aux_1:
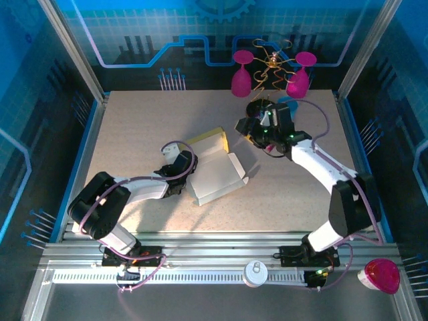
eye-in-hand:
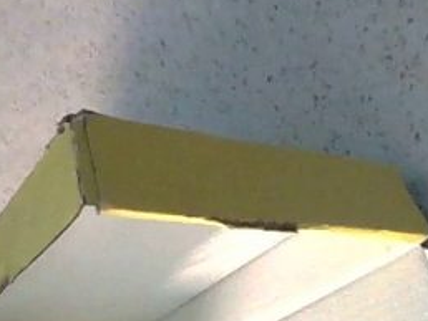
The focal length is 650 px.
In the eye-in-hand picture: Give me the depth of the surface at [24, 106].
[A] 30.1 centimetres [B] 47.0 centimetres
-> [B]
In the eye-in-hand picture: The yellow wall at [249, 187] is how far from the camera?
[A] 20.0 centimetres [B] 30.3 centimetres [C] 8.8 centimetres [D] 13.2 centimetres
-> [A]
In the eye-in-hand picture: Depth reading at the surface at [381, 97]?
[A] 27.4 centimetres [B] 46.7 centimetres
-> [A]
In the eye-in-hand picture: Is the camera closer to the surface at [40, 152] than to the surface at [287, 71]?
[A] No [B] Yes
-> [A]
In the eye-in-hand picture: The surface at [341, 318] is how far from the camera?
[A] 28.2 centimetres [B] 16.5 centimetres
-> [A]
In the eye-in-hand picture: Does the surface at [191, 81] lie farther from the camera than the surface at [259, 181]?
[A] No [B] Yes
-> [B]
